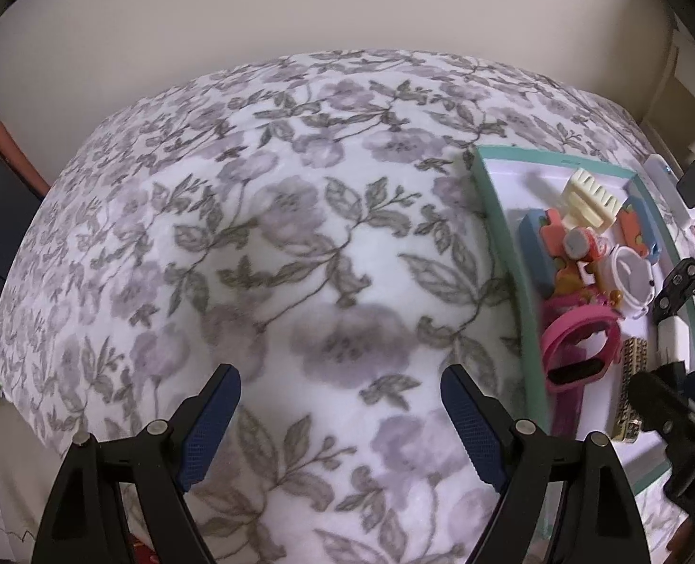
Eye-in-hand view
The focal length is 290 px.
Q1. I need to know which is nearer the camera, the spot at [516, 179] or the spot at [165, 103]. Tell me briefly.
A1. The spot at [516, 179].

Q2. Say the depth of the spot at [417, 369]. Answer in centimeters. Tell me briefly.
A2. Around 17.1 cm.

Q3. How far away does the spot at [540, 264] sit from the point where this was shot in centimeters? Tell me briefly.
A3. Maybe 17.3 cm.

Q4. Find out if the spot at [336, 495] is farther than 24 cm from the camera
A4. No

Q5. Along the viewing direction, how far away is the spot at [312, 408] in centimeters? Tell me briefly.
A5. Somewhere near 16.7 cm.

